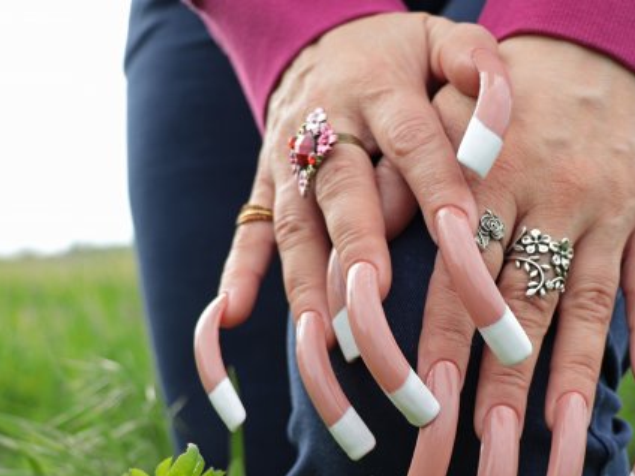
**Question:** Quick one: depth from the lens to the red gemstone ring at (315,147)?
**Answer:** 0.597 metres

